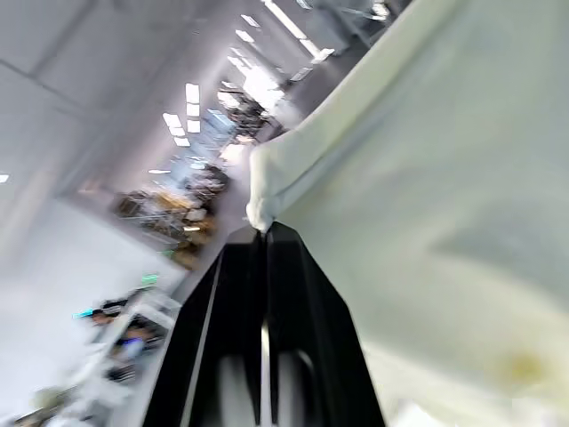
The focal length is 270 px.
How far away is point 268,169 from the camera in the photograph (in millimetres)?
85

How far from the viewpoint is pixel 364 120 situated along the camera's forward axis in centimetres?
10.3

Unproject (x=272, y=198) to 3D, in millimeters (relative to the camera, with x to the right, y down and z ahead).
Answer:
(-4, -9, 86)

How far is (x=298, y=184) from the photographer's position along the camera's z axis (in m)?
0.10

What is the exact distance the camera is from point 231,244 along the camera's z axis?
7.5 cm

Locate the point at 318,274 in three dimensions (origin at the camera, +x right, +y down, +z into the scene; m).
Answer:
(0.008, 0.012, 0.068)

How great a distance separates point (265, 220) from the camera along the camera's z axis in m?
0.08

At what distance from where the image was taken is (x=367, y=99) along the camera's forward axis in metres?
0.10

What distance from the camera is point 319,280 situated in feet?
0.22

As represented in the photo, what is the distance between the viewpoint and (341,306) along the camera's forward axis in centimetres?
6.3

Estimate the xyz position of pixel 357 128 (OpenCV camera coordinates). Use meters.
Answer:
(0.028, -0.037, 0.102)

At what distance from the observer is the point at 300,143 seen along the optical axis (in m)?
0.09
